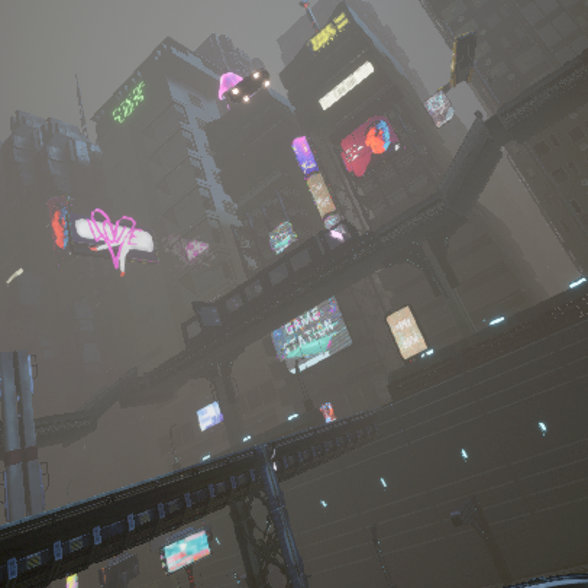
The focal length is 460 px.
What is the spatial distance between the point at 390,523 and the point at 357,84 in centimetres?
4303

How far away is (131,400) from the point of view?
54.2m

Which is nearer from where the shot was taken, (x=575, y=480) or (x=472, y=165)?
(x=575, y=480)

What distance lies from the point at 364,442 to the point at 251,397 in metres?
31.6

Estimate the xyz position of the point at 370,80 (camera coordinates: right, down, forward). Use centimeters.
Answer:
(873, -2462, 4998)

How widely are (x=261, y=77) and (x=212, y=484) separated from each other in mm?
35274

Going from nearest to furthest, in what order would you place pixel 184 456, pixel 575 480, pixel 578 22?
pixel 575 480, pixel 578 22, pixel 184 456

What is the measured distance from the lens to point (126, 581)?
106 ft

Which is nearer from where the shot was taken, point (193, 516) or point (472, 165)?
point (193, 516)

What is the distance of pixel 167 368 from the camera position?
51.2 meters

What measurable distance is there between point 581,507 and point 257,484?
62.1ft

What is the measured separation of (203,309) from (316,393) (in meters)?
16.7

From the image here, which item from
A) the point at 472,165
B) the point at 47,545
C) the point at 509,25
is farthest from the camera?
the point at 509,25

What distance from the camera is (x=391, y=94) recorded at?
47.5 meters

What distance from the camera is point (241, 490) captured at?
23.9m

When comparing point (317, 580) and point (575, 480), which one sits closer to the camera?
point (575, 480)

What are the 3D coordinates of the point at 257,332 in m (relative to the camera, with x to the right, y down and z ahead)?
(-3.52, 3.50, 47.47)

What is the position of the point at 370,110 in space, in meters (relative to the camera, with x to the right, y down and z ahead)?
(8.52, -20.59, 49.10)

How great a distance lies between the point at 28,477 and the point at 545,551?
121 feet

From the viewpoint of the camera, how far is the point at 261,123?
59315 millimetres

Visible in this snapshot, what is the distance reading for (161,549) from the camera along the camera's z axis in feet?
95.4

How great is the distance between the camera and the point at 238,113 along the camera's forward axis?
62.1 m

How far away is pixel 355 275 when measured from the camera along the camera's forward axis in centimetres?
4152
